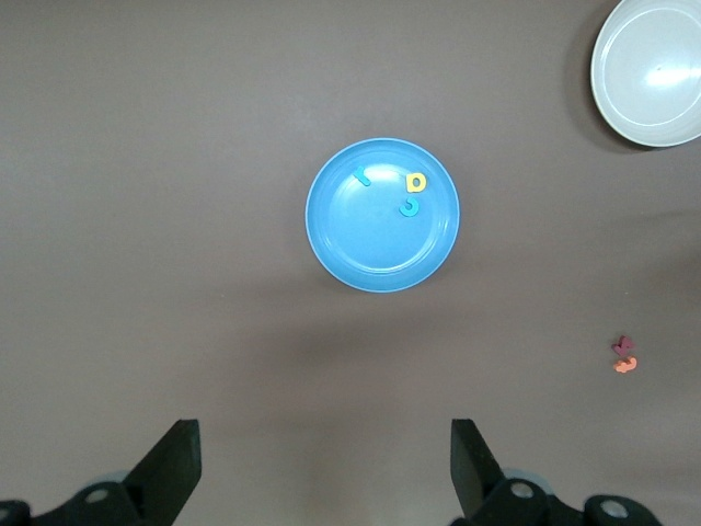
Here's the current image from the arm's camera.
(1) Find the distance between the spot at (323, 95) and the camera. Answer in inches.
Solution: 21.1 inches
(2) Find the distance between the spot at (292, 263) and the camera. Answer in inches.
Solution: 22.7 inches
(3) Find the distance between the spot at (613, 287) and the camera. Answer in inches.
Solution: 23.5 inches
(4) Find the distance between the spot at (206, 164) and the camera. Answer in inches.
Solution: 21.6 inches
